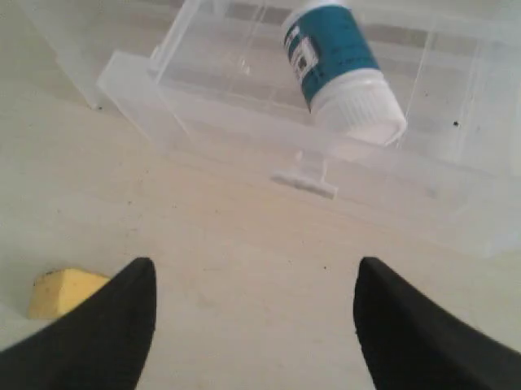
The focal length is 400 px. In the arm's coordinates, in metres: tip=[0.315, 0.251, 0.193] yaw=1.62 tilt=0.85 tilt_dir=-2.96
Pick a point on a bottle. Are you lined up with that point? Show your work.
Bottle: at (343, 70)
Going straight down, the gripper lands at: (291, 348)
Offset right in the picture ≈ 0.042 m
Offset up in the picture ≈ 0.147 m
Picture right, in the arm's axes = (cos(yaw), sin(yaw)) = (cos(1.62), sin(1.62)) = (-0.049, 0.999)
Picture up, in the arm's axes = (-sin(yaw), cos(yaw)) = (-0.999, -0.049)
Move = offset right × picture right + offset up × picture up = 0.042 × (-0.049, 0.999) + 0.147 × (-0.999, -0.049) = (-0.149, 0.035) m
Target = tip + move = (0.315, 0.251) + (-0.149, 0.035) = (0.166, 0.286) m
Length of the move = √((-0.149)² + 0.035²) = 0.153 m
Lined up (within 0.02 m)? 0.153 ≥ 0.02, so no
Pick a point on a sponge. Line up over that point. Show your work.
Sponge: at (61, 292)
Going straight down, the gripper lands at: (291, 348)
Offset right in the picture ≈ -0.168 m
Offset up in the picture ≈ 0.035 m
Picture right, in the arm's axes = (cos(yaw), sin(yaw)) = (cos(1.62), sin(1.62)) = (-0.049, 0.999)
Picture up, in the arm's axes = (-sin(yaw), cos(yaw)) = (-0.999, -0.049)
Move = offset right × picture right + offset up × picture up = -0.168 × (-0.049, 0.999) + 0.035 × (-0.999, -0.049) = (-0.027, -0.170) m
Target = tip + move = (0.315, 0.251) + (-0.027, -0.170) = (0.288, 0.081) m
Length of the move = √((-0.027)² + (-0.170)²) = 0.172 m
Lined up before the move (within 0.02 m)? 0.172 ≥ 0.02, so no
